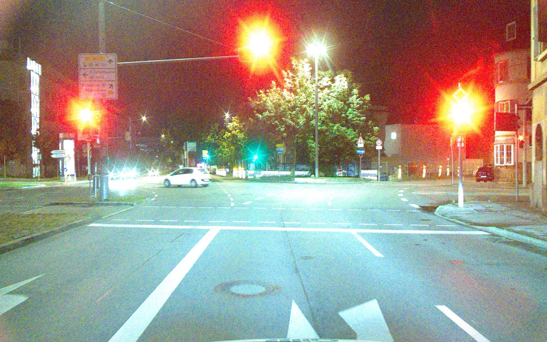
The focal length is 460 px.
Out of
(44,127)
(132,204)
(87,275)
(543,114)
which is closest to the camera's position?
(87,275)

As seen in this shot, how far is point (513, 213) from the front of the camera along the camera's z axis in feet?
47.4

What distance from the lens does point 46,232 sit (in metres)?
9.80

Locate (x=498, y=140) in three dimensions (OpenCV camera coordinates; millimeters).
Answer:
(17441, -2116, 36366)

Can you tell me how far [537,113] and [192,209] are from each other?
12.3 meters

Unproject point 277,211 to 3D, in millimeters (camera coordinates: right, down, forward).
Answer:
(-20, 1446, 16279)

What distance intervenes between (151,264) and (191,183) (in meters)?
27.8

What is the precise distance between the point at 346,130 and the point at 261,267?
146ft

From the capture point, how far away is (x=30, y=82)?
7327 cm

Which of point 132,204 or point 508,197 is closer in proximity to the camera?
point 132,204

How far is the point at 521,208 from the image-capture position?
51.3ft

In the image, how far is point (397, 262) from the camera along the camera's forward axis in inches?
298

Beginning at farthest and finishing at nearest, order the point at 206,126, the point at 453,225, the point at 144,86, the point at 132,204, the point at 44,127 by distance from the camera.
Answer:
the point at 44,127
the point at 206,126
the point at 144,86
the point at 132,204
the point at 453,225

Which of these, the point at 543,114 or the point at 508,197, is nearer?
the point at 543,114

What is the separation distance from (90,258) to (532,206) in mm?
14310

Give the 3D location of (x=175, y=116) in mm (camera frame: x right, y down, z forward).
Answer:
(-14520, -6971, 65130)

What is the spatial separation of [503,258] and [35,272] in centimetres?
746

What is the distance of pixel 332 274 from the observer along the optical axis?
673 centimetres

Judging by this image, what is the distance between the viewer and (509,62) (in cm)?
3519

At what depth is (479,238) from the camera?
10.0 meters

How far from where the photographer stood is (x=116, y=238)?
32.1ft

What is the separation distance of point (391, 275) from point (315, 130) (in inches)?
1531
